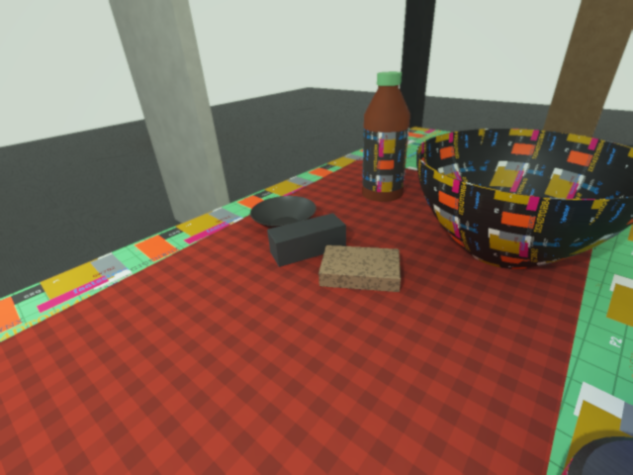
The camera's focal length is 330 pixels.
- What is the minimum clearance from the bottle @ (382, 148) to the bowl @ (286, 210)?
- 9.1 centimetres
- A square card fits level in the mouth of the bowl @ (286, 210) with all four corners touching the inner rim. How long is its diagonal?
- 8.0 centimetres
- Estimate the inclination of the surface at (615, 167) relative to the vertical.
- 14 degrees
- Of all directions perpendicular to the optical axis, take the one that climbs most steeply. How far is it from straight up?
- 31 degrees
